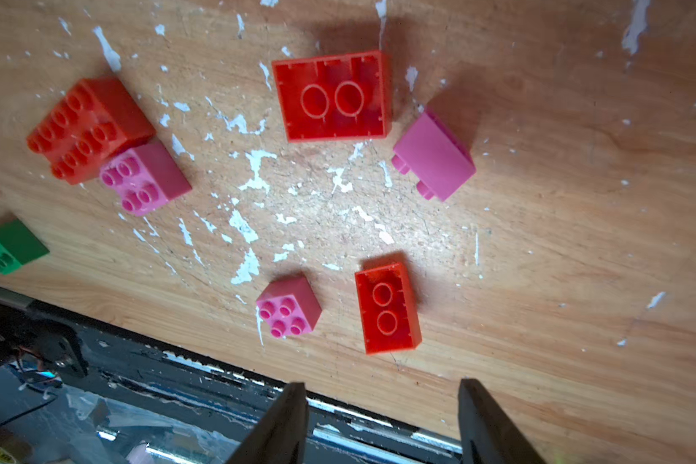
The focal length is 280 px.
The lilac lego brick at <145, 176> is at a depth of 17 centimetres.
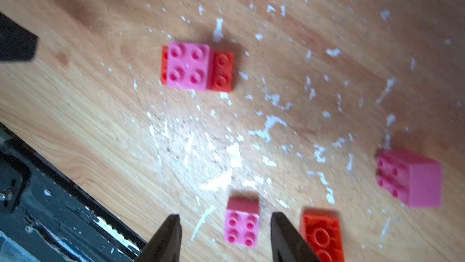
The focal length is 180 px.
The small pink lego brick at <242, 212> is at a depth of 17 centimetres.
